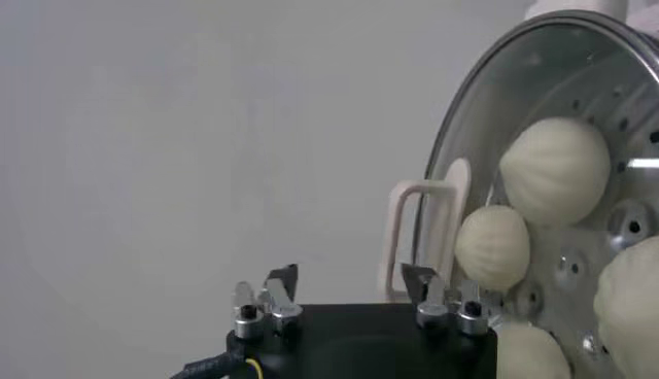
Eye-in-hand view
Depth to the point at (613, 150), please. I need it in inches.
8.7 inches
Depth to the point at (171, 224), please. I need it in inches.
22.3 inches
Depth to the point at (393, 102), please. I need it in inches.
22.0 inches
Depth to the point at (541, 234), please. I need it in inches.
10.7 inches
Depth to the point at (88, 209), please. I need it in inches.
22.3 inches
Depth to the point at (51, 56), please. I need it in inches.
21.8 inches
